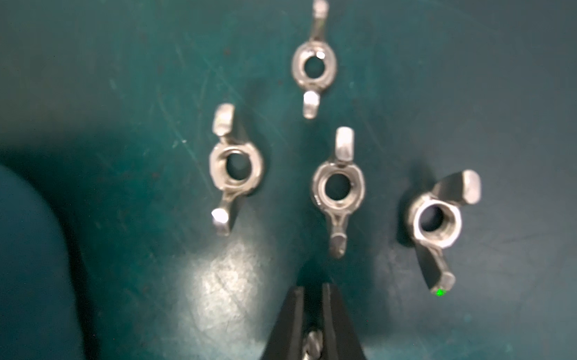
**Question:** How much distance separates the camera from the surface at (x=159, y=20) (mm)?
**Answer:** 90 mm

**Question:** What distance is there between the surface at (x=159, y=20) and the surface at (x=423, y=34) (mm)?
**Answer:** 100 mm

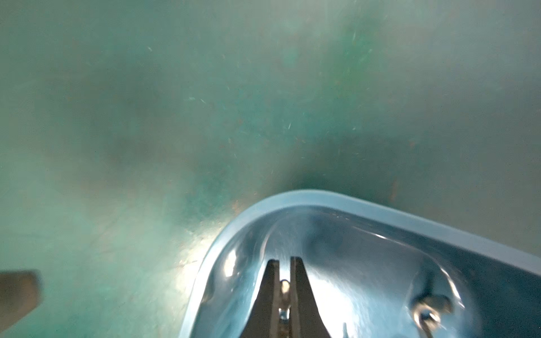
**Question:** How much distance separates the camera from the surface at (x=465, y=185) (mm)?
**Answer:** 132 mm

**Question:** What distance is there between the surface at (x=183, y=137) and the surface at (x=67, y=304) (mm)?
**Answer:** 159 mm

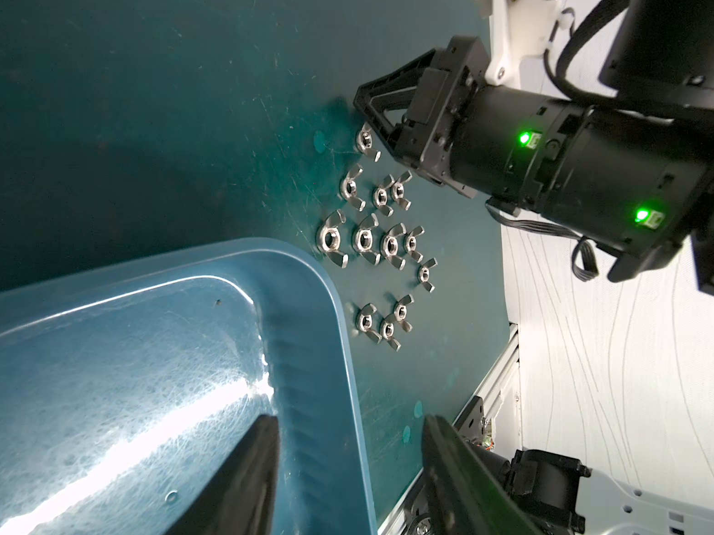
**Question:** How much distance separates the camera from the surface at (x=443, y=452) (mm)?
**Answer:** 77 mm

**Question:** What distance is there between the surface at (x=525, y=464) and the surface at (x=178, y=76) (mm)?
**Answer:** 457 mm

